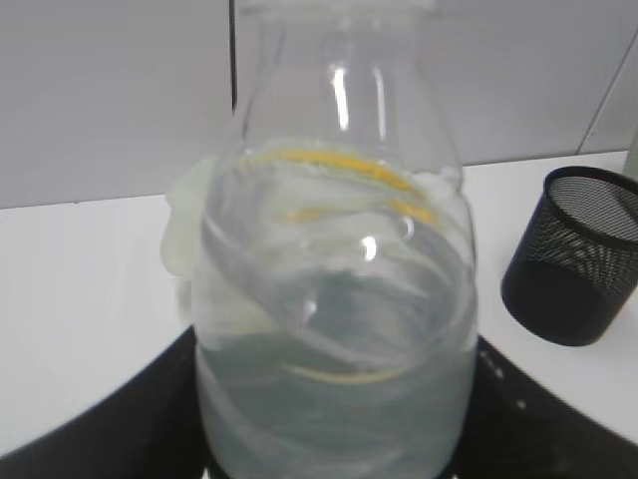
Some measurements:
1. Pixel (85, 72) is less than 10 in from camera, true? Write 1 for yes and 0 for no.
0
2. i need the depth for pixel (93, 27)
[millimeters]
Approx. 337 mm
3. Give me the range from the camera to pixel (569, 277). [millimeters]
Approx. 320 mm
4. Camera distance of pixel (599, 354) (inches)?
Approx. 13.8 in
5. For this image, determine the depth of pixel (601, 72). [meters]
Approx. 0.499 m
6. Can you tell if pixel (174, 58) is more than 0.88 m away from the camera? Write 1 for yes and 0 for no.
0
